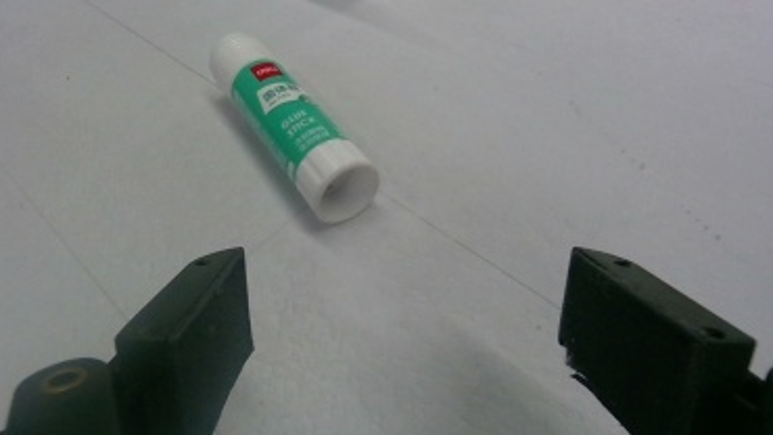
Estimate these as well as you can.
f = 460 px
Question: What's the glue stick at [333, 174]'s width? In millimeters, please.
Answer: Around 21 mm

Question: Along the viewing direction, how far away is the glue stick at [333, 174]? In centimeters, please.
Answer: Around 14.4 cm

